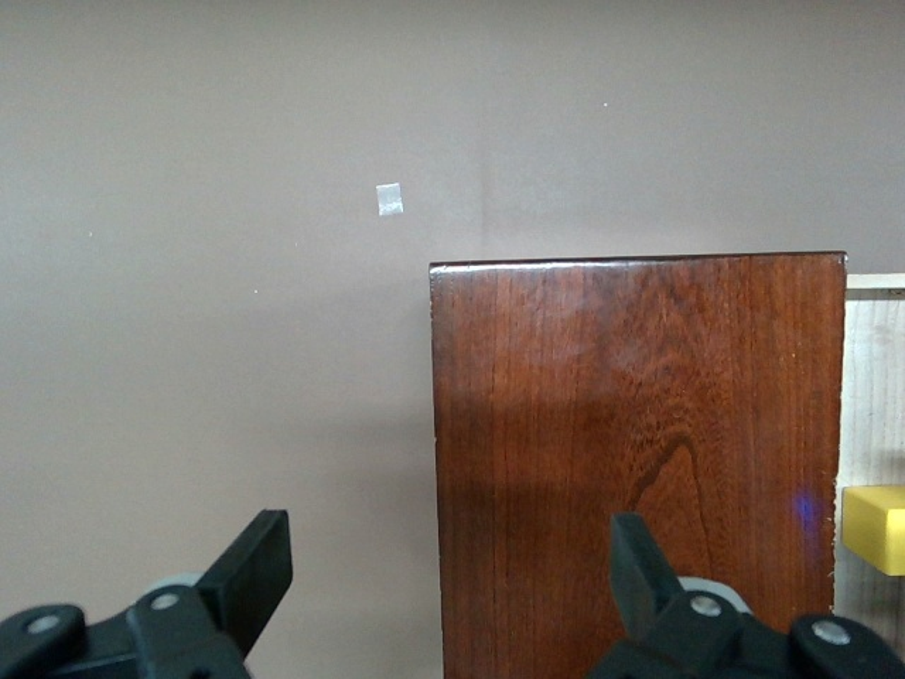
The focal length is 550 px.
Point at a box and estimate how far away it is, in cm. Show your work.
Position in the image: (637, 453)
Opposite edges: (437, 472), (837, 461)
Size in the image = √((837 − 437)² + (472 − 461)²) = 400 px
Physical size ≈ 25.3 cm
Depth = focal length × physical size / size in the image = 550 × 25.3 / 400 = 34.8 cm
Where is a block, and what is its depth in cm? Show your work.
Position in the image: (876, 526)
Opposite edges: (873, 485), (873, 566)
Size in the image = 566 − 485 = 81 px
Physical size ≈ 6.0 cm
Depth = focal length × physical size / size in the image = 550 × 6.0 / 81 = 40.7 cm
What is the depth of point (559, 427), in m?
0.349
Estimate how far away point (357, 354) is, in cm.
56.2
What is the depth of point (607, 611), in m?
0.359
